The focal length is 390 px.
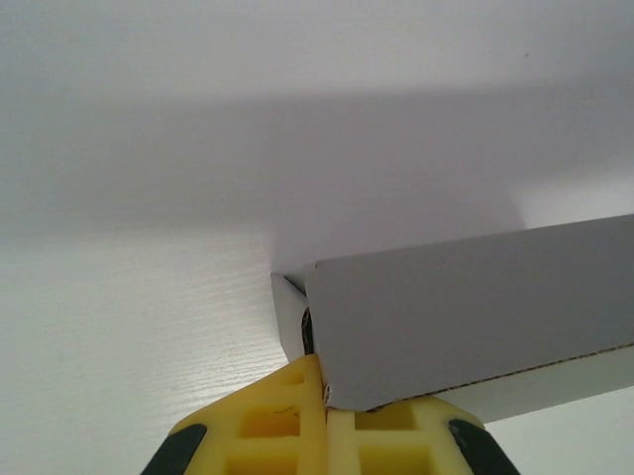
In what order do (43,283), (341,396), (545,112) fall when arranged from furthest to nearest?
1. (545,112)
2. (43,283)
3. (341,396)

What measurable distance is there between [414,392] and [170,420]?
157 millimetres

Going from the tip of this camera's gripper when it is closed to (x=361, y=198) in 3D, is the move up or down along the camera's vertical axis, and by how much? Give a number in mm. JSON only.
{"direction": "up", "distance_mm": 55}

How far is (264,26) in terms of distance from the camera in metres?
0.19

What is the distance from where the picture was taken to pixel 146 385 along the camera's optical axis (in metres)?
0.18

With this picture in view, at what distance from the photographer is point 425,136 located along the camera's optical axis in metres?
0.21

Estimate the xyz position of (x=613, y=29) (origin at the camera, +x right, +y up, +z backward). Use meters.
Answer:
(0.180, 0.125, -0.232)

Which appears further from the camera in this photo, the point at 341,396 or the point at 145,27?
the point at 145,27

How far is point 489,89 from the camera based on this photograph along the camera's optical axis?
0.21 meters

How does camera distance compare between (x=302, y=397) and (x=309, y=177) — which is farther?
(x=309, y=177)

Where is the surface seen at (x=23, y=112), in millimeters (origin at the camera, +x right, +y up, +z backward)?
(-125, 54, -166)

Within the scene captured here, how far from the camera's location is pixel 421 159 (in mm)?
208

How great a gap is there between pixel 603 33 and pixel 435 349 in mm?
258

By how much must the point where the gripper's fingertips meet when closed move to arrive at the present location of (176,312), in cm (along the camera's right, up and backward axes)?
(-6.7, -0.1, -9.2)

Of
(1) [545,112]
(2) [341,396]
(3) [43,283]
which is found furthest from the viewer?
(1) [545,112]

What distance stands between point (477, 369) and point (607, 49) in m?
0.25

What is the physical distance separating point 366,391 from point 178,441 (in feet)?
0.11

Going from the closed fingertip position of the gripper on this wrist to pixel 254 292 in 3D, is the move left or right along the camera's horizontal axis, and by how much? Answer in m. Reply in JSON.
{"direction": "left", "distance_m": 0.032}

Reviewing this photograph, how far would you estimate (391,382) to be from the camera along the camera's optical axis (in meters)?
0.07

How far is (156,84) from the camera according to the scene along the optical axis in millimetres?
177

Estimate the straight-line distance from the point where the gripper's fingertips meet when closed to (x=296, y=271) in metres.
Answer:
0.11

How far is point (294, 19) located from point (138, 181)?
10.9cm

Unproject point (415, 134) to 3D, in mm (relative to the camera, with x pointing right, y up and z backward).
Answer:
(54, 55, -207)

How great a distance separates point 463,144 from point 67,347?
0.22 meters

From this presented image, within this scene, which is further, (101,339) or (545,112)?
(545,112)

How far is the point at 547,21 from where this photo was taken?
8.72 inches

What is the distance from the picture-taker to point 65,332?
0.17m
